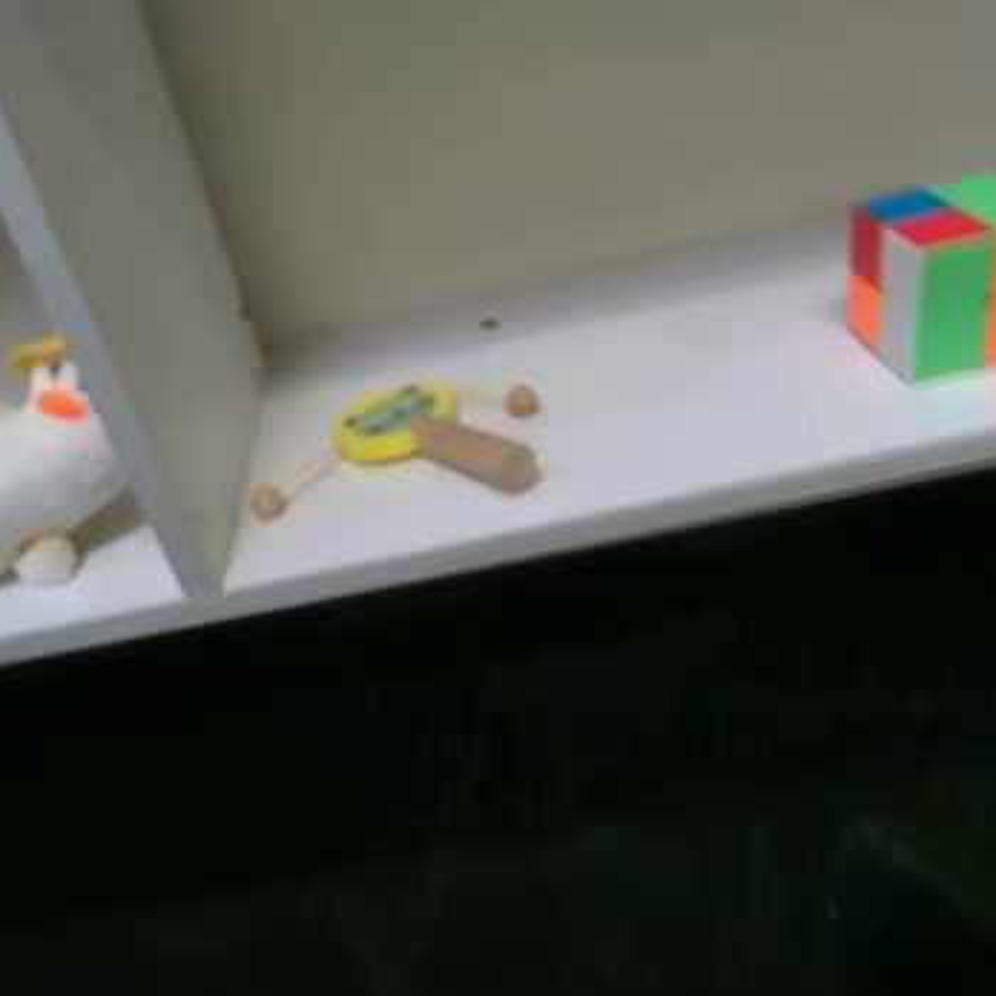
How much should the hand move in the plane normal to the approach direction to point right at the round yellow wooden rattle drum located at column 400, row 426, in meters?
Shift 0.01 m left and 0.07 m down.

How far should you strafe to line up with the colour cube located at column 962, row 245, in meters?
Close to 0.17 m right.

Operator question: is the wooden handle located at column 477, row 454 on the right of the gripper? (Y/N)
Y

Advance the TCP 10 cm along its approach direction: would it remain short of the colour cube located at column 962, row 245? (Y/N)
Y

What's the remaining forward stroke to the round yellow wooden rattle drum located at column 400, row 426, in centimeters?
Close to 27 cm.

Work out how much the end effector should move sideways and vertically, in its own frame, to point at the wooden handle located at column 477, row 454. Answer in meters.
Shift 0.02 m right and 0.06 m down.

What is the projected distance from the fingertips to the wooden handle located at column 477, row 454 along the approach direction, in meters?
0.23 m more.

